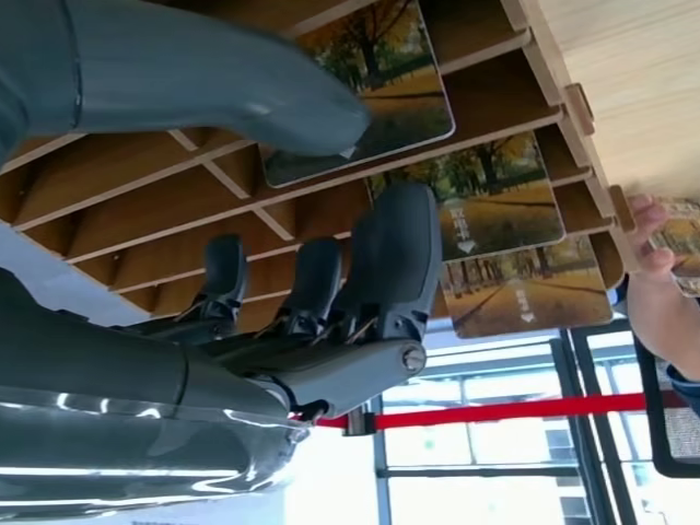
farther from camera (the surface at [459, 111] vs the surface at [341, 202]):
the surface at [341, 202]
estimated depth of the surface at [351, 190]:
0.19 metres
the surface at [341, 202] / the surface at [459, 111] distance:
0.06 metres
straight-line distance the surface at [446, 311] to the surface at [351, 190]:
0.06 metres
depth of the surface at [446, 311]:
0.20 metres
